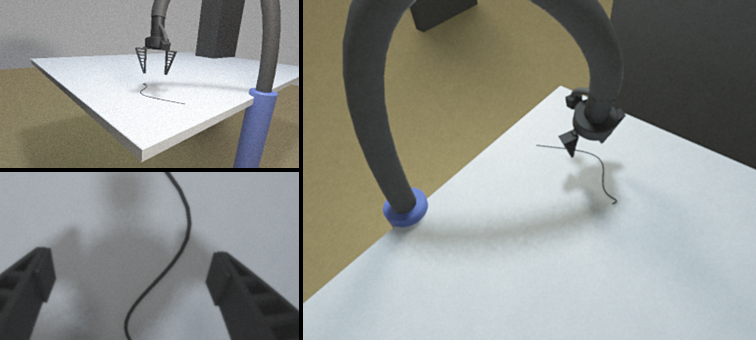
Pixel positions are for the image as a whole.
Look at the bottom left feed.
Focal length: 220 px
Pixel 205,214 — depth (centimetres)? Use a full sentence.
In this image, the depth of pixel 205,214 is roughly 16.3 centimetres.
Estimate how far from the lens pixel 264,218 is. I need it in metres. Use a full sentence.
The distance from the camera to pixel 264,218 is 0.173 metres.
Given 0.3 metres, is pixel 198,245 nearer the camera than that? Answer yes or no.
Yes.
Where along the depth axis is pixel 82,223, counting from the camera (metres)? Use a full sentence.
Seen from the camera, pixel 82,223 lies at a depth of 0.150 metres.
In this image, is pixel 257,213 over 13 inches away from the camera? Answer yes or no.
No.
